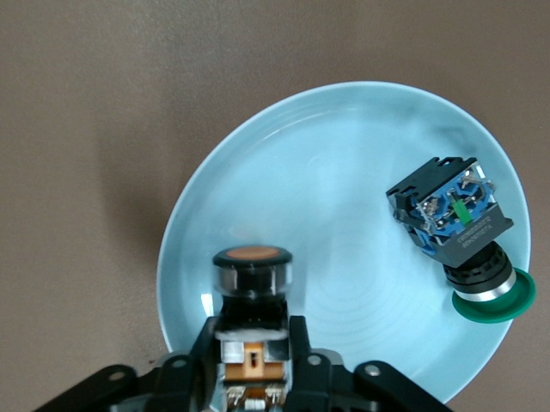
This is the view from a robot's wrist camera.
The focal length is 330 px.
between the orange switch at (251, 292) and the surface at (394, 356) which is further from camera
I'd go with the surface at (394, 356).
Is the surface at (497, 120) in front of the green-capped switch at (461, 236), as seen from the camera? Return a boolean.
false
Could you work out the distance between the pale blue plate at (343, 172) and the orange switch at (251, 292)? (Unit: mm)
Estimated: 70 mm.
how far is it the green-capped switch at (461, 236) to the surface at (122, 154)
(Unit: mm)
Somewhere around 152 mm.
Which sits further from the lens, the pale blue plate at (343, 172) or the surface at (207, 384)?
The pale blue plate at (343, 172) is further away.
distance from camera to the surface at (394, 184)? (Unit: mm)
164 mm, roughly.
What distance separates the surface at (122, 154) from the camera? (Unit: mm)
The depth is 146 mm.
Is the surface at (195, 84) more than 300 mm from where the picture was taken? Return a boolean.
false
